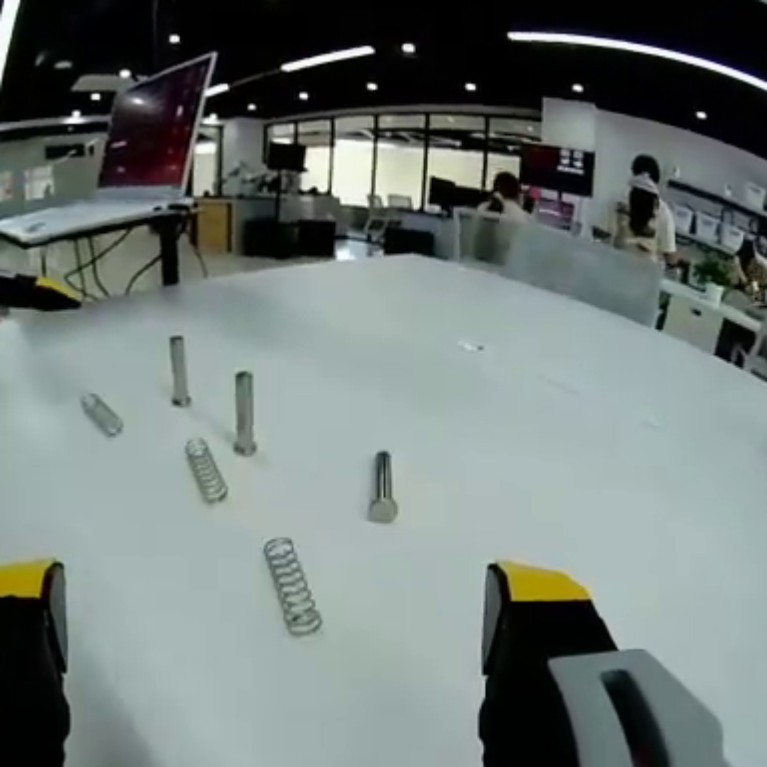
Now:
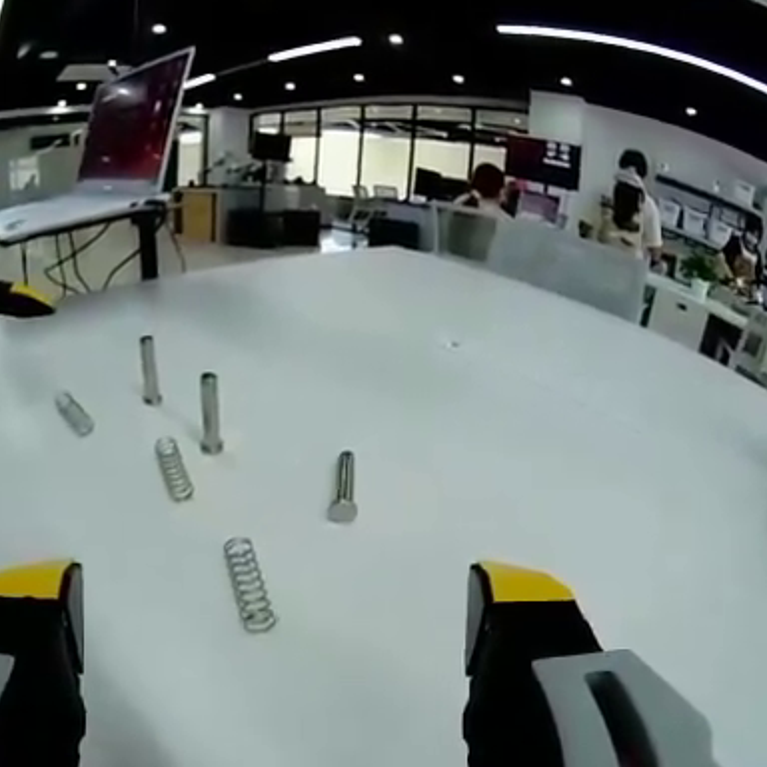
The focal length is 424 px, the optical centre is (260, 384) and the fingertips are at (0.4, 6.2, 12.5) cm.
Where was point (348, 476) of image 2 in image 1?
[387, 476]
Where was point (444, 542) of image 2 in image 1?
[476, 540]
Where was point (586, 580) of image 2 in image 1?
[609, 578]
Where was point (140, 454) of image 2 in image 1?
[171, 455]
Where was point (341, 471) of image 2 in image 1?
[380, 471]
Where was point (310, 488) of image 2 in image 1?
[348, 488]
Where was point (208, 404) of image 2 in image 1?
[243, 404]
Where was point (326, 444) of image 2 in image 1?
[358, 445]
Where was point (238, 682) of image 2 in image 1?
[282, 686]
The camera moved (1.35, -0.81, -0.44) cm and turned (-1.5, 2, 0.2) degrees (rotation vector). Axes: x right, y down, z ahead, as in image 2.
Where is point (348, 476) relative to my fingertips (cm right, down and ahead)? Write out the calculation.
Same point in image 1: (387, 476)
Lens distortion: too large to triangulate
Depth ~ 26.8 cm
Right of the camera ~ 5.7 cm
Down from the camera ~ 6.0 cm
Offset = (right, down, depth) - fingertips = (5.7, 6.0, 26.8) - (0.4, 6.2, 12.5) = (5.3, -0.2, 14.3) cm
Between the fingers? no
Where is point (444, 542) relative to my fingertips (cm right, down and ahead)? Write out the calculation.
Same point in image 1: (476, 540)
Lens distortion: too large to triangulate
Depth ~ 22.3 cm
Right of the camera ~ 10.9 cm
Down from the camera ~ 9.4 cm
Offset = (right, down, depth) - fingertips = (10.9, 9.4, 22.3) - (0.4, 6.2, 12.5) = (10.5, 3.2, 9.8) cm
Between the fingers? no
